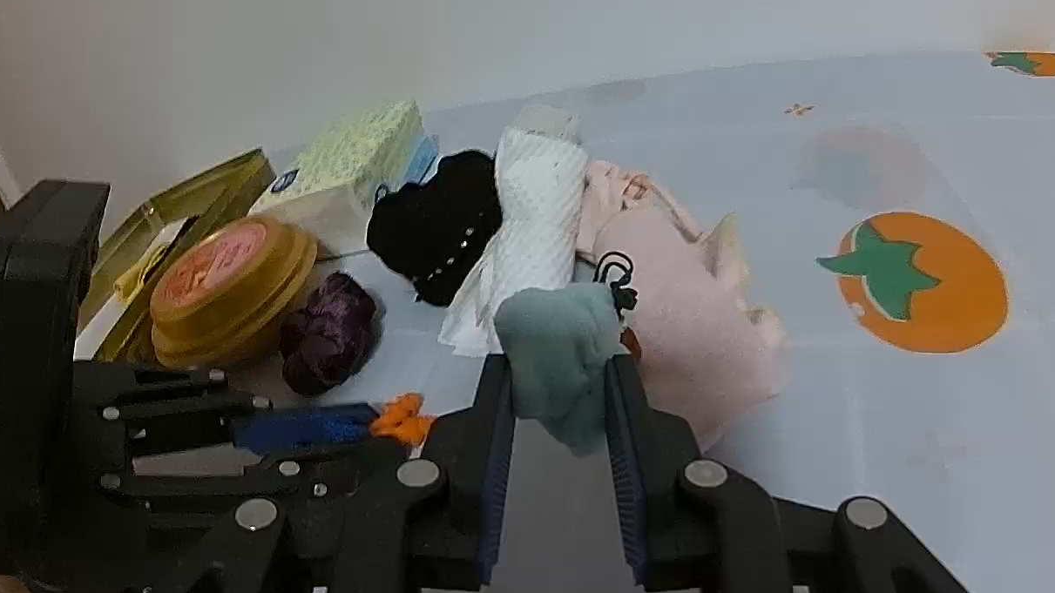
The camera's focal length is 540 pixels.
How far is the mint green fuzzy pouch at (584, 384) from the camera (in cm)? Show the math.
Physical size ≈ 3.7 cm
Edge pixels: (559, 287), (599, 443)
Size in pixels = √((599 − 559)² + (443 − 287)²) = 161 px
Depth = focal length × physical size ÷ size in pixels = 540 × 3.7 ÷ 161 = 12.4 cm
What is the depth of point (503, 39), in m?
0.442
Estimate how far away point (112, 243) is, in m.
0.396
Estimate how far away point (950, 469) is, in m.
0.113
